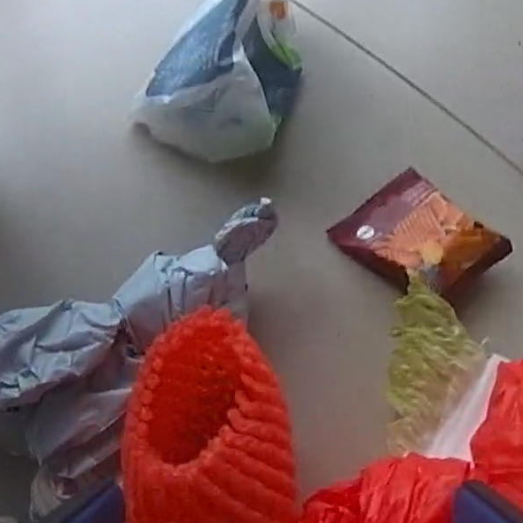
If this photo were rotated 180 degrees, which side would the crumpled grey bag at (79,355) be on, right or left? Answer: right
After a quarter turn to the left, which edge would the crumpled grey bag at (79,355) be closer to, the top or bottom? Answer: bottom
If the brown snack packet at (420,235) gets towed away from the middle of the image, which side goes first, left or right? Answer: right
